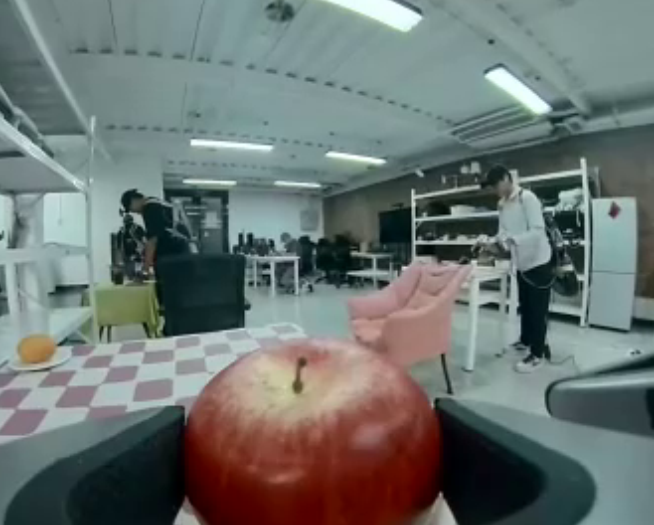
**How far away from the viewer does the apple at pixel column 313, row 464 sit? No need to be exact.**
8 cm.

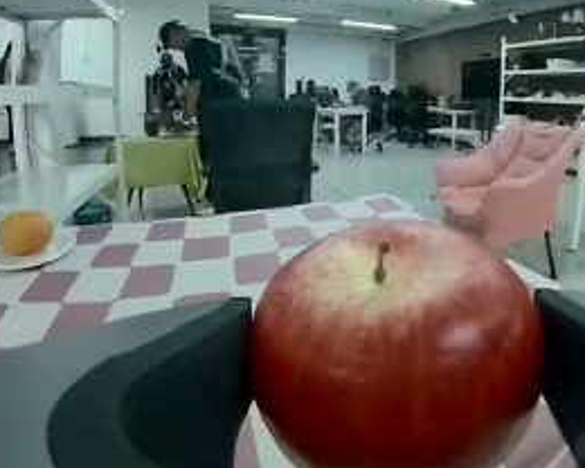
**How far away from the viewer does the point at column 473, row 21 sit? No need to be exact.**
439 cm.

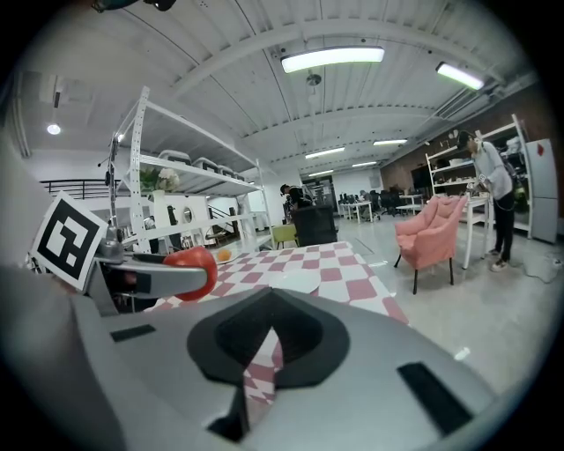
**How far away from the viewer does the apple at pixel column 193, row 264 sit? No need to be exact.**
15 cm.

